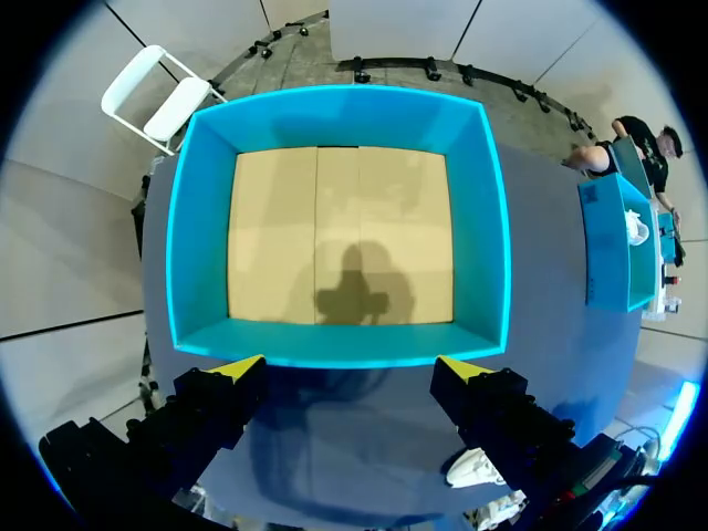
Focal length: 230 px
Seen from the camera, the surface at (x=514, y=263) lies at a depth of 34.6 cm.
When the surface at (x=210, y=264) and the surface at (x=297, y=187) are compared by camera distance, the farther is the surface at (x=297, y=187).
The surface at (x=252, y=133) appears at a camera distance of 28.2 cm.
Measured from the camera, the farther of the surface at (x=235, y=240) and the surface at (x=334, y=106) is the surface at (x=235, y=240).
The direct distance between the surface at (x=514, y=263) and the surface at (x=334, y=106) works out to 38.3 cm.
